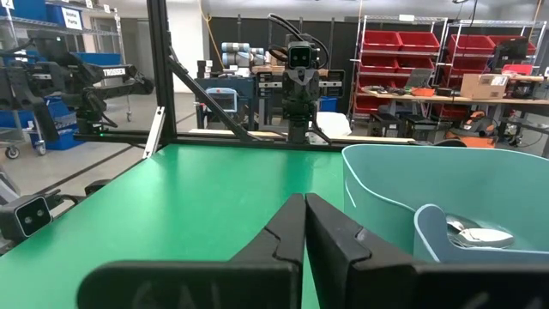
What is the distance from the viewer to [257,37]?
14.541 feet

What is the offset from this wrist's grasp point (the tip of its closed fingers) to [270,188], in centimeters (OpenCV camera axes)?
(-2.2, 4.0, 41.7)

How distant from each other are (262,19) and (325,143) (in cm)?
420.9

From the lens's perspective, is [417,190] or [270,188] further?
[270,188]

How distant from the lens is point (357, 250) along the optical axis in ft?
0.204

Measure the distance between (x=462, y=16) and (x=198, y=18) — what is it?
4126 mm

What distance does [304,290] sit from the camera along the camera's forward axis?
294mm

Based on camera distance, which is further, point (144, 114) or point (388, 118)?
point (144, 114)

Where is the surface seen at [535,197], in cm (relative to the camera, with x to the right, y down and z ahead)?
(35.1, 5.5, 37.4)

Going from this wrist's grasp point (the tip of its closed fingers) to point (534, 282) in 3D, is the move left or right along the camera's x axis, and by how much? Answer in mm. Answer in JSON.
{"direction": "right", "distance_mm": 22}

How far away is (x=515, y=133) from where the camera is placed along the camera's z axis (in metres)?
3.479

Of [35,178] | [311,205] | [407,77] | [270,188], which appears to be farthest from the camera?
[407,77]

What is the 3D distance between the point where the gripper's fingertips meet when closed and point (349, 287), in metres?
0.051

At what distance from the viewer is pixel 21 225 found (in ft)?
1.156

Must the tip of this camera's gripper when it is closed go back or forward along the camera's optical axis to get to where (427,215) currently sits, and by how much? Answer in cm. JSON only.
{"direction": "forward", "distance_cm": 11.9}

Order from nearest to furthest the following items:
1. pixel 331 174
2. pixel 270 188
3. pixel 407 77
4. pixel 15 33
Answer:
pixel 270 188 < pixel 331 174 < pixel 15 33 < pixel 407 77

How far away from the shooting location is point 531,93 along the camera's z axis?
282.4 cm

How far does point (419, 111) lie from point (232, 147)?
2976 millimetres

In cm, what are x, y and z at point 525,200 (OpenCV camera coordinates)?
(34.9, 6.0, 38.6)

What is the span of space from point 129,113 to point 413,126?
3980mm

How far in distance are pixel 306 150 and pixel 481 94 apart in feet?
8.979

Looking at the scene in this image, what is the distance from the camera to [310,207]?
91mm

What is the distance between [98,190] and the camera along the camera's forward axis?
489 millimetres

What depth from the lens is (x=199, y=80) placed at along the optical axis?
2690mm

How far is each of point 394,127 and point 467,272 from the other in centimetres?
306.2

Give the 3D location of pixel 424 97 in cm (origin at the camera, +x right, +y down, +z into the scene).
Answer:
(144.4, -58.8, 271.1)

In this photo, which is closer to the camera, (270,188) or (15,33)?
(270,188)
